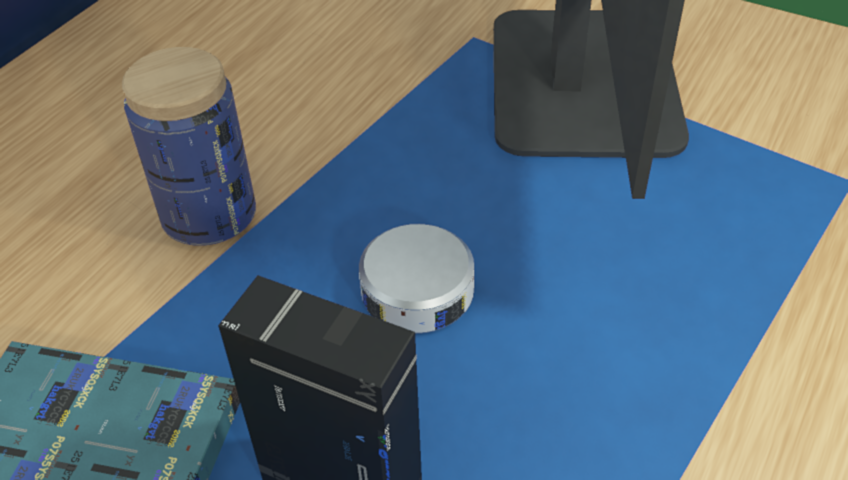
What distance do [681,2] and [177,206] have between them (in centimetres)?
40.7

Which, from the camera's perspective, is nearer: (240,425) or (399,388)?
(399,388)

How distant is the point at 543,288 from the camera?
719 mm

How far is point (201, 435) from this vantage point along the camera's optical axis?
60.8cm

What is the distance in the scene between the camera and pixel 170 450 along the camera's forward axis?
60.1cm

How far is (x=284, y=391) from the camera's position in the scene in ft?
1.68

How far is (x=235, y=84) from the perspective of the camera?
2.975ft

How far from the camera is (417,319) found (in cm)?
67.5

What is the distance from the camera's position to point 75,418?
0.62m

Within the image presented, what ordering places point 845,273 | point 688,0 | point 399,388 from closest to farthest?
point 399,388, point 845,273, point 688,0

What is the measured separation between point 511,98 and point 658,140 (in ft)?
0.45

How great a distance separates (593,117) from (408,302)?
0.28 m

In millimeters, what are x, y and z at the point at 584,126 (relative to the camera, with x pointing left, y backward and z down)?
(-142, -835, -100)

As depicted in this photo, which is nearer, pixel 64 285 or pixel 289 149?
pixel 64 285

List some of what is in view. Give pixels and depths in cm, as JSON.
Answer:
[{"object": "can", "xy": [417, 277], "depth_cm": 68.2}]

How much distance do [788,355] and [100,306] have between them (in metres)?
0.51

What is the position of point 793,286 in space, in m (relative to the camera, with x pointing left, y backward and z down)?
(-0.280, -0.716, 0.035)

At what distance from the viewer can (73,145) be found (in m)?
0.85
